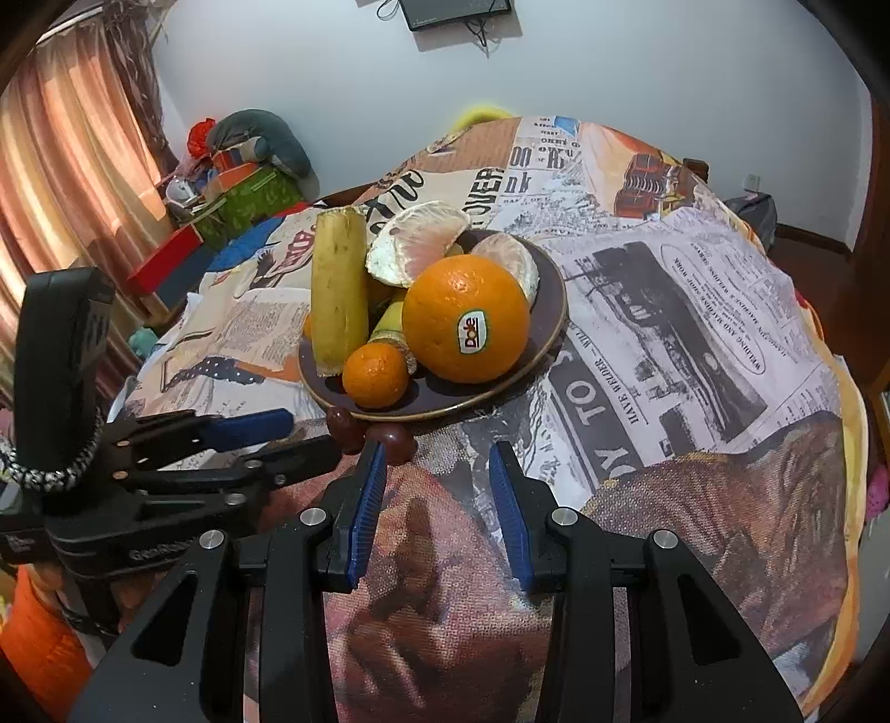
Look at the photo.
Input: If the peeled citrus segment at x=508, y=252 were pushed directly away from the banana at x=338, y=307, would it move to the right or left in the image? Format: JSON
Output: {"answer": "right"}
Input: Suppose a depth sensor's output is colored so far things are bright and near things are dark. Which of the big stickered orange at x=465, y=312 or the peeled citrus segment at x=508, y=252 shows up brighter? Format: JSON
Output: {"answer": "the peeled citrus segment"}
Input: If a vertical crop line were drawn between the banana at x=338, y=307 and the peeled citrus segment at x=508, y=252, which side, left or right, should you keep to retain the peeled citrus segment at x=508, y=252? Format: JSON
Output: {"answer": "right"}
